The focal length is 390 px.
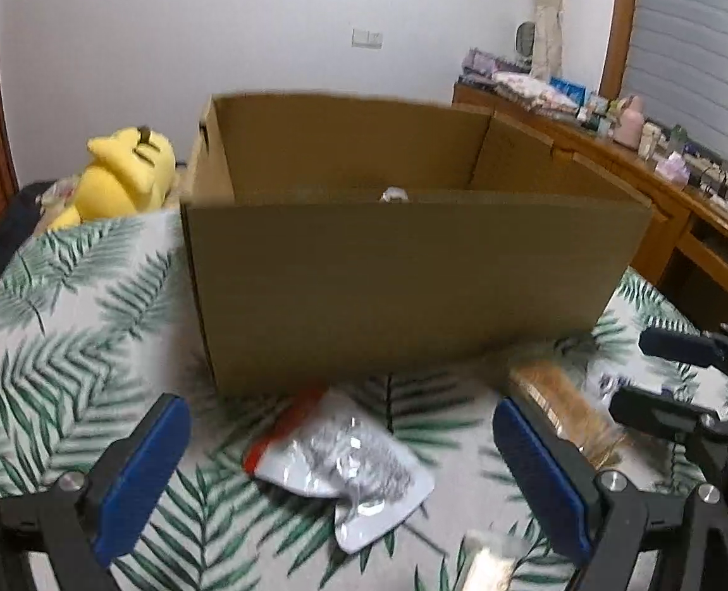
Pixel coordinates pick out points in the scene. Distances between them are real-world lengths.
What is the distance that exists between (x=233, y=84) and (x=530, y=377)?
1932mm

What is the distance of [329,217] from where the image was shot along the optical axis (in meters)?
0.148

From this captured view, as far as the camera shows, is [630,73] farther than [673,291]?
Yes

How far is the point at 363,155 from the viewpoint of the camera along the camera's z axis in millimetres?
380

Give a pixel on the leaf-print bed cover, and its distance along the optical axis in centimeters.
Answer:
[50,351], 20.2 centimeters

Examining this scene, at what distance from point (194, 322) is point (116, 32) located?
1.862 metres

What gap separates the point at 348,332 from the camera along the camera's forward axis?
0.196 metres

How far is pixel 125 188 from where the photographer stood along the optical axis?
70.1cm

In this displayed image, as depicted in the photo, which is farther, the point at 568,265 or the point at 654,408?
the point at 568,265

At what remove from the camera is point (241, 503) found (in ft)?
0.525

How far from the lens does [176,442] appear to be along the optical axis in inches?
3.78

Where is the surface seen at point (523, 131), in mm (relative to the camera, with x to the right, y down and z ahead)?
(165, -166, 349)

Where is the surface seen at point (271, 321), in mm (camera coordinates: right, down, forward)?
(-43, 12, 176)

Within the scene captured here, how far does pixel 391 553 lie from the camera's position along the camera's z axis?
150 millimetres

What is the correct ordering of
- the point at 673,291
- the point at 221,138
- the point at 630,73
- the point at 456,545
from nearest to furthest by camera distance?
the point at 456,545 < the point at 221,138 < the point at 673,291 < the point at 630,73

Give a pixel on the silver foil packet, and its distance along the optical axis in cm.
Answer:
(348, 471), 16.3 cm

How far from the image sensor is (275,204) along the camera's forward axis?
137 mm

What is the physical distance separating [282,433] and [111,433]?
9.8 centimetres

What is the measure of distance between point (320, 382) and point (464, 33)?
2.343 meters
